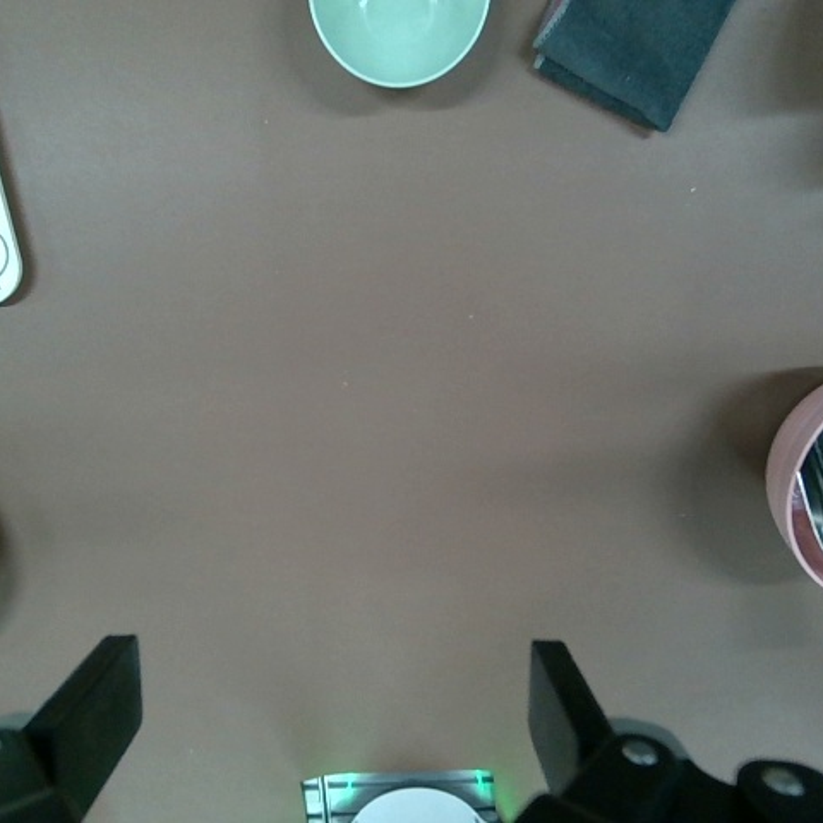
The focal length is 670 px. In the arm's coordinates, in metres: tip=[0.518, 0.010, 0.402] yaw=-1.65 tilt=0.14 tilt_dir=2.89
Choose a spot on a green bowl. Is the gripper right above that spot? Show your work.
Green bowl: at (398, 43)
Spot straight below the gripper: (378, 365)
Error right in the image ≈ 0.019 m
Error up in the image ≈ 0.237 m
Image right, in the arm's axes = (cos(yaw), sin(yaw)) = (cos(-1.65), sin(-1.65)) = (-0.079, -0.997)
Image up, in the arm's axes = (-sin(yaw), cos(yaw)) = (0.997, -0.079)
Move = error right × image right + error up × image up = 0.019 × (-0.079, -0.997) + 0.237 × (0.997, -0.079) = (0.235, -0.038) m
Target = tip + move = (0.518, 0.010) + (0.235, -0.038) = (0.753, -0.028) m
Length of the move = √(0.235² + (-0.038)²) = 0.238 m
Lined up (within 0.02 m)? 0.238 ≥ 0.02, so no
